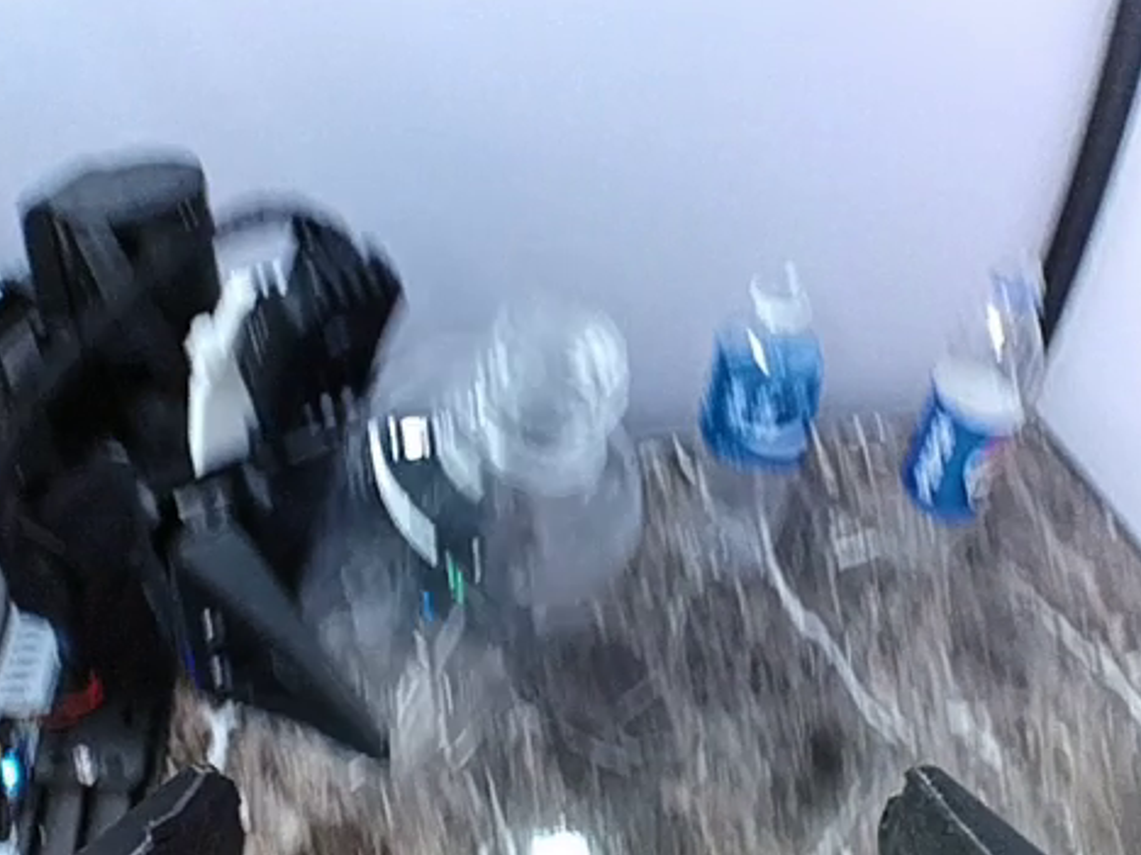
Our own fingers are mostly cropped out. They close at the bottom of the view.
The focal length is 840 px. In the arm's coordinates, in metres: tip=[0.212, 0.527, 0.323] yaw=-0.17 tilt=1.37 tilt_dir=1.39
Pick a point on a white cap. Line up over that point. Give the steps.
White cap: pixel (783, 310)
Spot straight below the gripper: below the picture
Error right in the picture ≈ 0.126 m
Error up in the picture ≈ 0.343 m
Picture right, in the arm's axes = (cos(yaw), sin(yaw)) = (cos(-0.17), sin(-0.17)) = (0.986, -0.169)
Picture up, in the arm's axes = (-sin(yaw), cos(yaw)) = (0.169, 0.986)
Move = error right * picture right + error up * picture up = 0.126 * (0.986, -0.169) + 0.343 * (0.169, 0.986) = (0.182, 0.317) m
Target = tip + move = (0.212, 0.527) + (0.182, 0.317) = (0.394, 0.844) m
Length of the move = sqrt(0.182^2 + 0.317^2) = 0.366 m
Lined up before moving (within 0.02 m)? 0.366 >= 0.02, so no
